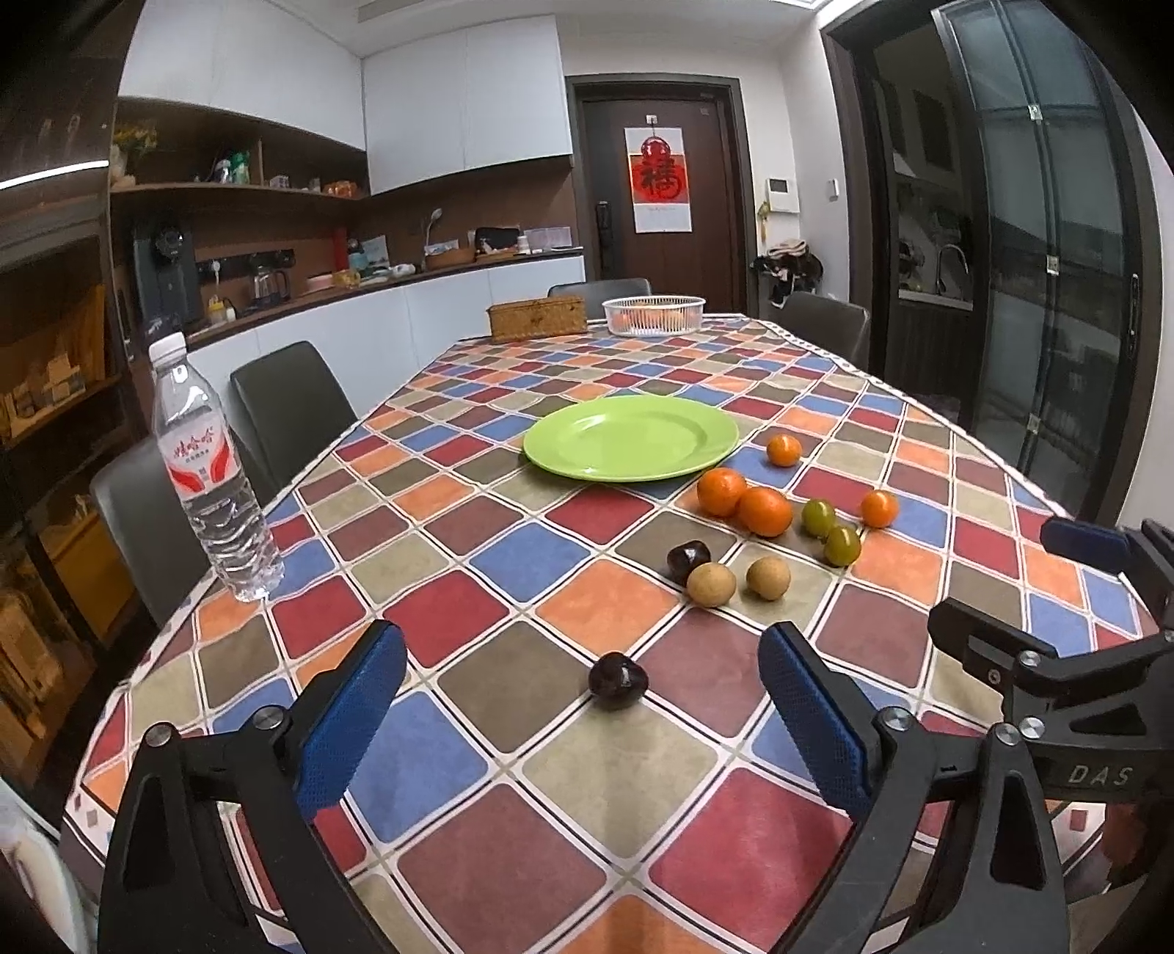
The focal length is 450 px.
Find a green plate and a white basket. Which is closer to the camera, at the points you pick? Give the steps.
Green plate: at (625, 439), depth ≈ 48.0 cm
White basket: at (646, 316), depth ≈ 98.7 cm
Comparison: 48.0 < 98.7
Closer to the camera: green plate
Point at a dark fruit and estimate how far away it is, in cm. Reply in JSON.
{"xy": [617, 680], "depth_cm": 20.1}
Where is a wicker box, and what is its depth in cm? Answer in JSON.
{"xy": [544, 316], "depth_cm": 109.8}
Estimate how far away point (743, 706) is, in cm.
19.7
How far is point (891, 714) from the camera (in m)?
0.063
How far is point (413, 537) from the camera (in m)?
0.361
